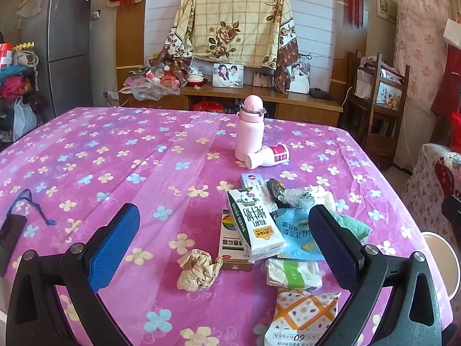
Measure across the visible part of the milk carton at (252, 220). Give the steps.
Real span ≈ 5.0 cm
Edge pixels: (236, 227), (270, 214)
Apparent span = √((270 - 236)² + (227 - 214)²) = 36 px
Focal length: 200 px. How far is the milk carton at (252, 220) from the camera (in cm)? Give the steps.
Depth = focal length × real span / apparent span = 200 × 5.0 / 36 = 27.8 cm
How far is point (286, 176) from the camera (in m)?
0.47
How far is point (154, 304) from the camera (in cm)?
19.4
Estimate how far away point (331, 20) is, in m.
1.34
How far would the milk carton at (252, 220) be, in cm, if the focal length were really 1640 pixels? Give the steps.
Depth = focal length × real span / apparent span = 1640 × 5.0 / 36 = 227.8 cm
